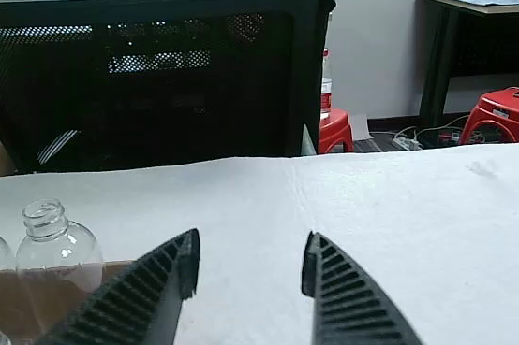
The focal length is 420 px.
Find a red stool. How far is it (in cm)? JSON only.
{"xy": [334, 128], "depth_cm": 154.4}
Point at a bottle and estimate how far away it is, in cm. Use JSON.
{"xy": [60, 258], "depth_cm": 21.9}
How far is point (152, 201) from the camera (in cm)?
42.5
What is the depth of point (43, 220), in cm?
21.4
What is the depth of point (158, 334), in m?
0.099
